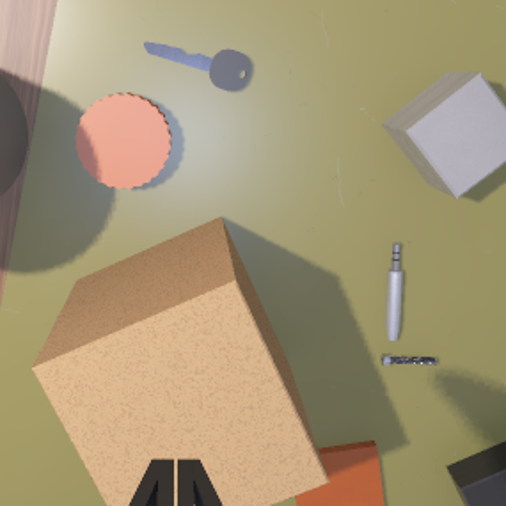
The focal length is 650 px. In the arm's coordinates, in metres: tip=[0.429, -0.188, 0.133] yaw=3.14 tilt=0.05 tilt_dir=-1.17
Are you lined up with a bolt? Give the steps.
Bolt: pixel (407, 359)
Going straight down, the gripper lands at: (182, 228)
Error right in the picture ≈ 0.113 m
Error up in the picture ≈ -0.067 m
Picture right, in the arm's axes = (cos(yaw), sin(yaw)) = (cos(3.14), sin(3.14)) = (-1.000, 0.002)
Picture up, in the arm's axes = (-sin(yaw), cos(yaw)) = (-0.002, -1.000)
Move = error right × picture right + error up × picture up = 0.113 × (-1.000, 0.002) + (-0.067) × (-0.002, -1.000) = (-0.113, 0.067) m
New position = tip + move = (0.429, -0.188) + (-0.113, 0.067) = (0.316, -0.121) m
Length of the move = √((-0.113)² + 0.067²) = 0.131 m
Lined up (within 0.02 m)? 0.131 ≥ 0.02, so no
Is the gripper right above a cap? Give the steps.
Cap: pixel (123, 141)
Going straight down, the gripper lands at: (182, 228)
Error right in the picture ≈ -0.027 m
Error up in the picture ≈ 0.045 m
Picture right, in the arm's axes = (cos(yaw), sin(yaw)) = (cos(3.14), sin(3.14)) = (-1.000, 0.002)
Picture up, in the arm's axes = (-sin(yaw), cos(yaw)) = (-0.002, -1.000)
Move = error right × picture right + error up × picture up = -0.027 × (-1.000, 0.002) + 0.045 × (-0.002, -1.000) = (0.027, -0.045) m
New position = tip + move = (0.429, -0.188) + (0.027, -0.045) = (0.456, -0.233) m
Length of the move = √(0.027² + (-0.045)²) = 0.052 m
Lined up (within 0.02 m)? 0.052 ≥ 0.02, so no
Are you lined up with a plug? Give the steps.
Plug: pixel (393, 295)
Going straight down, the gripper lands at: (182, 228)
Error right in the picture ≈ 0.103 m
Error up in the picture ≈ -0.032 m
Picture right, in the arm's axes = (cos(yaw), sin(yaw)) = (cos(3.14), sin(3.14)) = (-1.000, 0.002)
Picture up, in the arm's axes = (-sin(yaw), cos(yaw)) = (-0.002, -1.000)
Move = error right × picture right + error up × picture up = 0.103 × (-1.000, 0.002) + (-0.032) × (-0.002, -1.000) = (-0.103, 0.032) m
New position = tip + move = (0.429, -0.188) + (-0.103, 0.032) = (0.326, -0.156) m
Length of the move = √((-0.103)² + 0.032²) = 0.108 m
Lined up (within 0.02 m)? 0.108 ≥ 0.02, so no
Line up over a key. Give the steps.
Key: pixel (215, 66)
Going straight down, the gripper lands at: (182, 228)
Error right in the picture ≈ 0.015 m
Error up in the picture ≈ 0.078 m
Picture right, in the arm's axes = (cos(yaw), sin(yaw)) = (cos(3.14), sin(3.14)) = (-1.000, 0.002)
Picture up, in the arm's axes = (-sin(yaw), cos(yaw)) = (-0.002, -1.000)
Move = error right × picture right + error up × picture up = 0.015 × (-1.000, 0.002) + 0.078 × (-0.002, -1.000) = (-0.015, -0.078) m
New position = tip + move = (0.429, -0.188) + (-0.015, -0.078) = (0.414, -0.266) m
Length of the move = √((-0.015)² + (-0.078)²) = 0.079 m
Already lined up (within 0.02 m)? 0.079 ≥ 0.02, so no
